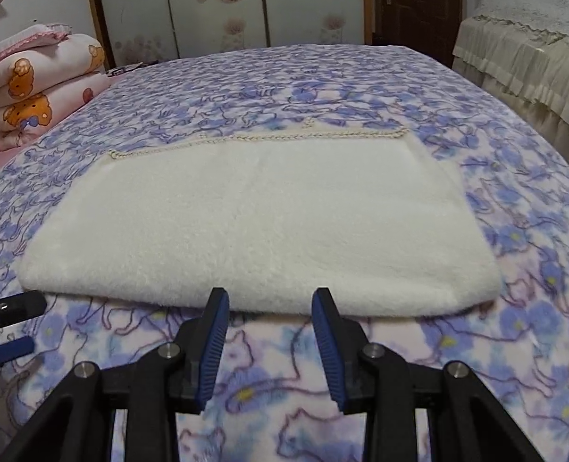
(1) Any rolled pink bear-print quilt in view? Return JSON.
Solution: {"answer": true}
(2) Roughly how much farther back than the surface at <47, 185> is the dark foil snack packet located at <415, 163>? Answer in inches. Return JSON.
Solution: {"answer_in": null}
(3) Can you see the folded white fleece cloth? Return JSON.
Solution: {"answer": true}
